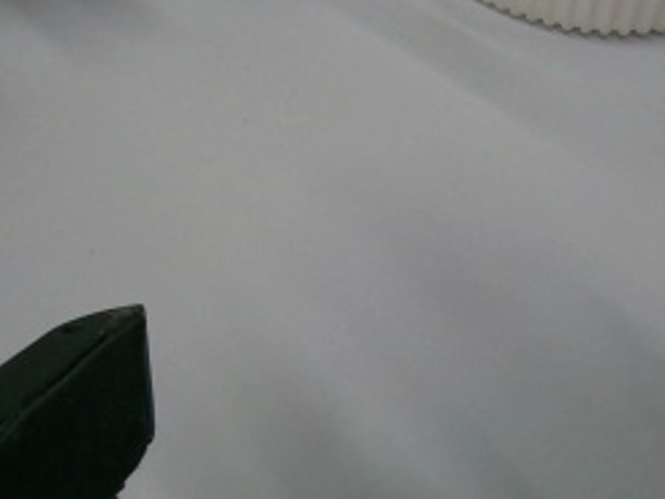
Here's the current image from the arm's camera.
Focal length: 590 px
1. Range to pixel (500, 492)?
13.0 centimetres
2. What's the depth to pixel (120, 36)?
27.9 centimetres
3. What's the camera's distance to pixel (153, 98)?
24.5 centimetres
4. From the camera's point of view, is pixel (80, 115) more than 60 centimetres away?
no
